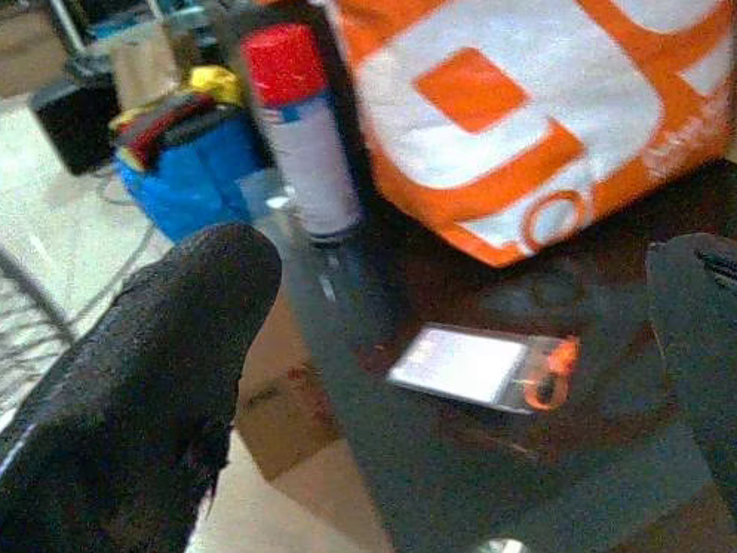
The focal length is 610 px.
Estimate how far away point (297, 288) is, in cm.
51.6
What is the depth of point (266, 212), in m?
0.63
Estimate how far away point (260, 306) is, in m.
0.10
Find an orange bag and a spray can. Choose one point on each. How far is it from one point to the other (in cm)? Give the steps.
Orange bag: pixel (530, 9), depth ≈ 38.3 cm
Spray can: pixel (282, 57), depth ≈ 46.4 cm
Offset across the image ≈ 17.5 cm
Depth offset = 46.4 − 38.3 = 8.1 cm
Distance = √(offset across the image² + depth offset²) = √(17.5² + 8.1²) = 19.3 cm
